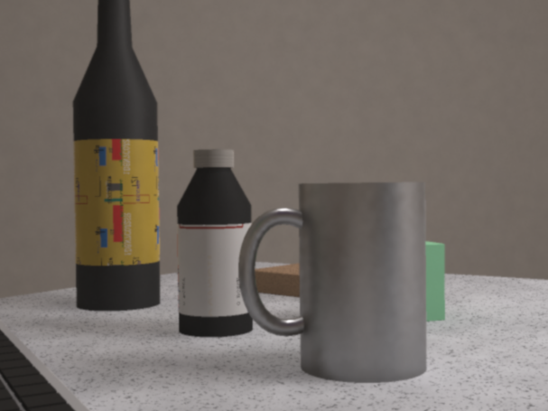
[request] Find the distance between the point at (92, 116) and the mug at (352, 280). In cm, please.
[reply] 33.9 cm.
[request] Work out whether the bottle at (116, 170) or the mug at (352, 280) is the more distant one.
[reply] The bottle.
[request] Please verify whether the lens is less than 50 cm from the point at (293, 291). Write 1 for yes and 0 for no.
[reply] 0
[request] The point at (92, 116) is how far from the camera? In cm, please.
[reply] 65.1 cm.
[request] What depth would a depth sensor at the camera report for the point at (207, 178)? In cm, please.
[reply] 54.2 cm.
[request] Which is the closer of the two, the point at (415, 246) or the point at (149, 154)?
[reply] The point at (415, 246).
